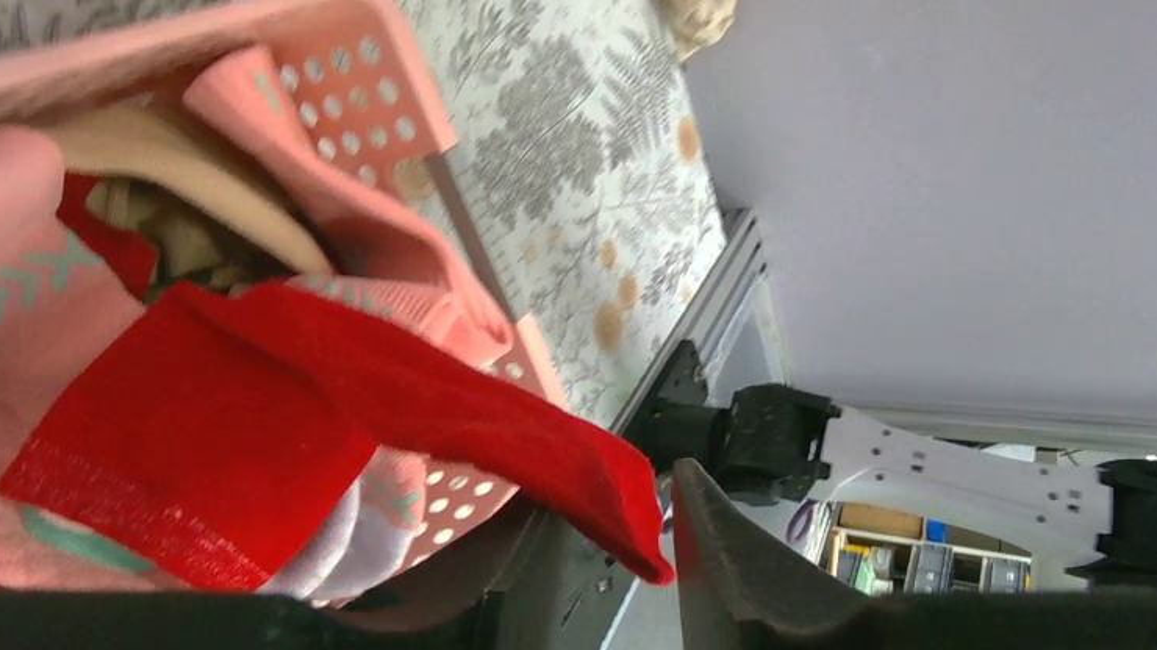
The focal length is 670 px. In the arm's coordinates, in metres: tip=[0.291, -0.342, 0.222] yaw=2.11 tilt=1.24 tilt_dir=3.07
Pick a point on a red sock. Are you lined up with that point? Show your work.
Red sock: at (199, 449)
Going straight down, the gripper lands at: (305, 444)
Gap right in the picture ≈ -0.028 m
Gap up in the picture ≈ 0.000 m
Picture right, in the arm's axes = (cos(yaw), sin(yaw)) = (cos(2.11), sin(2.11)) = (-0.513, 0.858)
Picture up, in the arm's axes = (-sin(yaw), cos(yaw)) = (-0.858, -0.513)
Move = gap right × picture right + gap up × picture up = -0.028 × (-0.513, 0.858) + 0.000 × (-0.858, -0.513) = (0.014, -0.024) m
New position = tip + move = (0.291, -0.342) + (0.014, -0.024) = (0.305, -0.366) m
Distance to move = √(0.014² + (-0.024)²) = 0.028 m
Lined up (within 0.02 m)? 0.028 ≥ 0.02, so no
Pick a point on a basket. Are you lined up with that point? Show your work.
Basket: at (341, 42)
Going straight down, the gripper lands at: (305, 444)
Gap right in the picture ≈ 0.031 m
Gap up in the picture ≈ 0.148 m
Picture right, in the arm's axes = (cos(yaw), sin(yaw)) = (cos(2.11), sin(2.11)) = (-0.513, 0.858)
Picture up, in the arm's axes = (-sin(yaw), cos(yaw)) = (-0.858, -0.513)
Move = gap right × picture right + gap up × picture up = 0.031 × (-0.513, 0.858) + 0.148 × (-0.858, -0.513) = (-0.143, -0.049) m
New position = tip + move = (0.291, -0.342) + (-0.143, -0.049) = (0.148, -0.391) m
Distance to move = √((-0.143)² + (-0.049)²) = 0.151 m
Lined up (within 0.02 m)? 0.151 ≥ 0.02, so no
